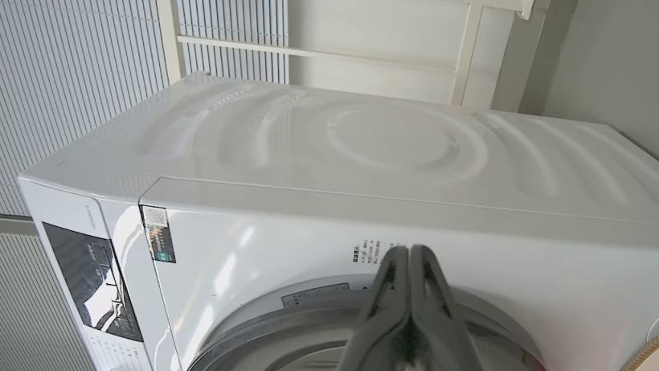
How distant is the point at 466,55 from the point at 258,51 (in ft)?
2.155

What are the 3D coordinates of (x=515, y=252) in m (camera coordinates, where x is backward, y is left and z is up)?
(-0.381, -0.191, -0.068)

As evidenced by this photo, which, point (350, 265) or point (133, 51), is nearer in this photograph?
point (350, 265)

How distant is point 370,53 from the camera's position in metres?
1.319

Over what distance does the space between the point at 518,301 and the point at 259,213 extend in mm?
295

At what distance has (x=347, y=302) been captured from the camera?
15.73 inches

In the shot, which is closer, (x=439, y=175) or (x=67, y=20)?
(x=439, y=175)

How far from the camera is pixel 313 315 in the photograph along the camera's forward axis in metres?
0.399

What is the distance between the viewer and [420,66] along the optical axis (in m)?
1.291

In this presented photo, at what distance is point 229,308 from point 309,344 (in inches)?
3.88

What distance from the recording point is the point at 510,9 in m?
1.130

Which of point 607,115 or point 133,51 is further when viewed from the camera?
point 133,51

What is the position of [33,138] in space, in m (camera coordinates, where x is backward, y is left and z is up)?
(-1.545, 1.009, 0.153)

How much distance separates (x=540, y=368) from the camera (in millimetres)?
402

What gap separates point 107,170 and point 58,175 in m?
0.042

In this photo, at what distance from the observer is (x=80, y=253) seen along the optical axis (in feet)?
1.469

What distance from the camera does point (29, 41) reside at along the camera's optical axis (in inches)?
55.22

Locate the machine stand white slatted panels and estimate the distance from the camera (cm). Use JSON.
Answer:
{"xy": [4, 25], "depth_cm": 138.6}
